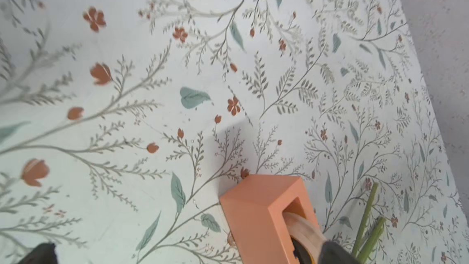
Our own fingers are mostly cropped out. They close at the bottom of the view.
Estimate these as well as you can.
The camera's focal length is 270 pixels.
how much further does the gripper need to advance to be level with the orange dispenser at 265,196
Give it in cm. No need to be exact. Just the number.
9

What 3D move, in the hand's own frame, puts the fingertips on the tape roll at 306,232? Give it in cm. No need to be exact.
8 to the right, 8 down and 7 forward

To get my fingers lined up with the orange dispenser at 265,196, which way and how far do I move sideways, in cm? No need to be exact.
5 to the right

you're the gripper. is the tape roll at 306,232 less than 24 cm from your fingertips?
Yes.

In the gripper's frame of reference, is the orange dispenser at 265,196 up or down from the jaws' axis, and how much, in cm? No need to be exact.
6 down

